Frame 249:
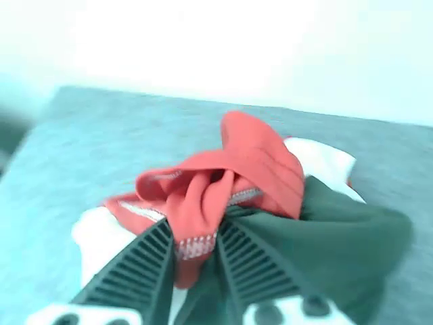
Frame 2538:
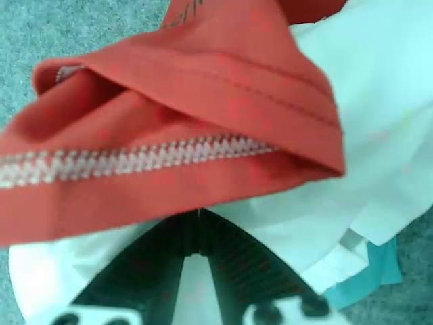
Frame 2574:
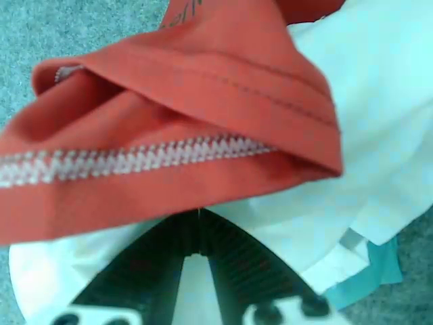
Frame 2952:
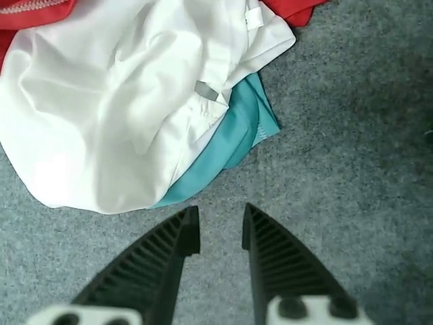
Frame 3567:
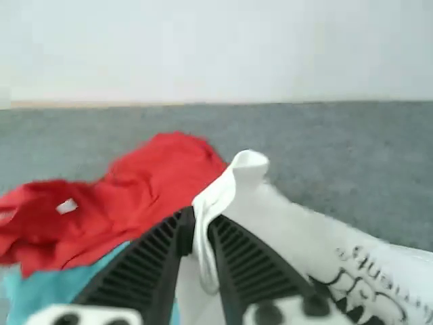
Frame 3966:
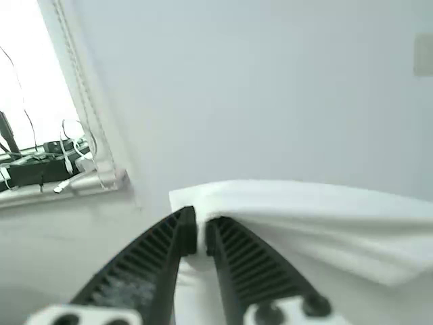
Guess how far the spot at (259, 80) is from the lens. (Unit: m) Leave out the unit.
0.509
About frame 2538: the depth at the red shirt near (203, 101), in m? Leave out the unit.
0.074
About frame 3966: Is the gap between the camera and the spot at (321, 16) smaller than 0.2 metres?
no
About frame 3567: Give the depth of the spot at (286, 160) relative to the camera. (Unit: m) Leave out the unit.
0.428
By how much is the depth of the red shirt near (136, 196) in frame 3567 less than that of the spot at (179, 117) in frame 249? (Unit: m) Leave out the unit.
0.102
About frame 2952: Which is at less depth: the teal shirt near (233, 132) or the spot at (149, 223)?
teal shirt near (233, 132)
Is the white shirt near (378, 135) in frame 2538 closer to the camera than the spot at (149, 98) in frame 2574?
no
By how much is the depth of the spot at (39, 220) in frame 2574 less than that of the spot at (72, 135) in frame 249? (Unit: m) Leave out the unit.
0.418
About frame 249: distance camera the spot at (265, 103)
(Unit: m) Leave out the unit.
0.472
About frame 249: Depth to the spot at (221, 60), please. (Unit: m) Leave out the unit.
0.430
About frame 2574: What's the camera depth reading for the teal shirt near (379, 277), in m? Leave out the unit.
0.183
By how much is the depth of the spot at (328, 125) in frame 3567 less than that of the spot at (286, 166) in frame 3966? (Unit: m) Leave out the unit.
0.083
